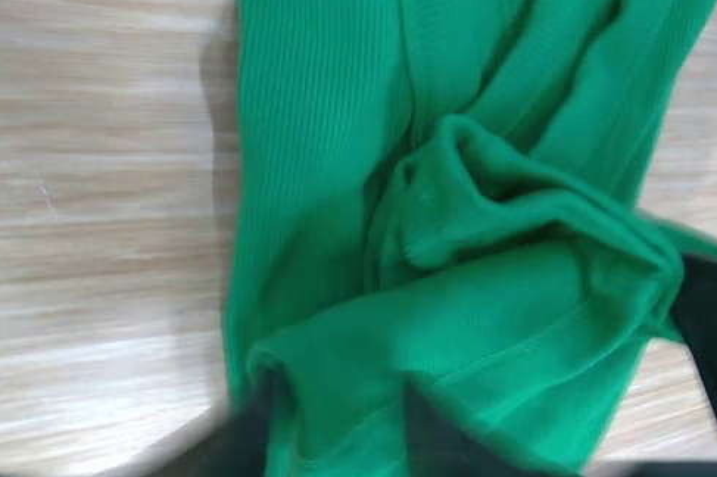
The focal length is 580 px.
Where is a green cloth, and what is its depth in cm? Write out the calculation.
Position in the image: (455, 106)
Edges: (233, 274), (676, 288)
Size in the image = √((676 - 233)² + (288 - 274)²) = 443 px
True size ≈ 12.7 cm
Depth = focal length · true size / size in the image = 580 · 12.7 / 443 = 16.6 cm
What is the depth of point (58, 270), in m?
0.150
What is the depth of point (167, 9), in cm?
13.5
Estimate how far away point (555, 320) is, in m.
0.170
